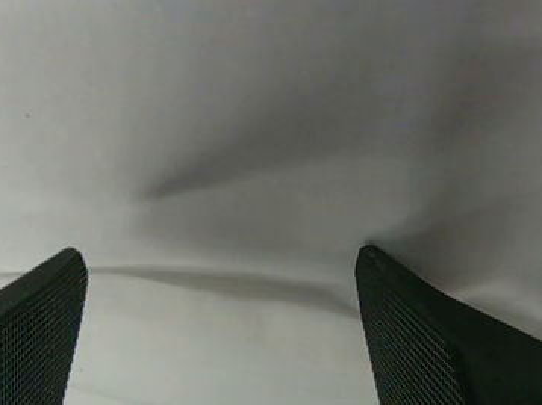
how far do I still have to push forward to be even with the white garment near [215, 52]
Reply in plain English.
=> Measured along the approach axis, the fingertips are short of the white garment near [215, 52] by 2.2 cm.
